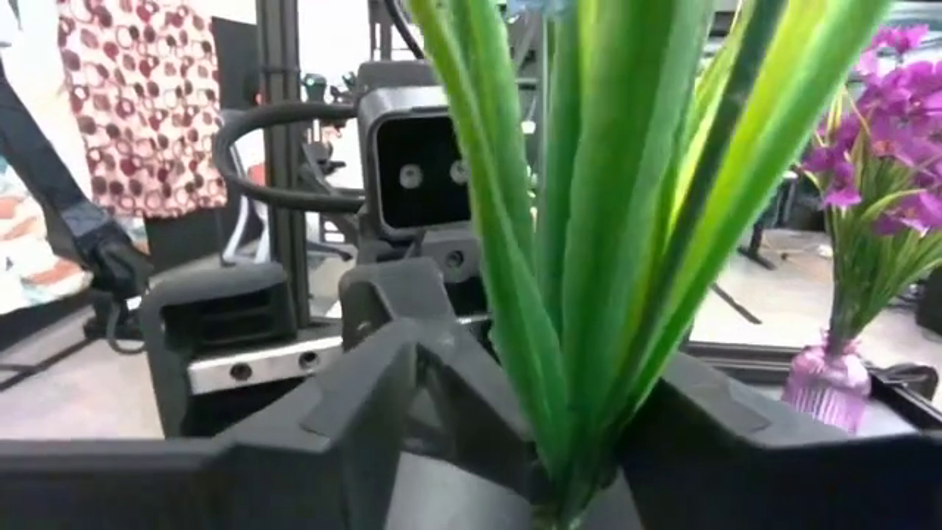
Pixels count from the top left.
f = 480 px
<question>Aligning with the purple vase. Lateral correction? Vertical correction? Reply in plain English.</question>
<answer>It needs 12.2 in to the right and 7.5 in down.</answer>
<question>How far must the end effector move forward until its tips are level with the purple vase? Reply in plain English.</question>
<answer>10.3 in more.</answer>
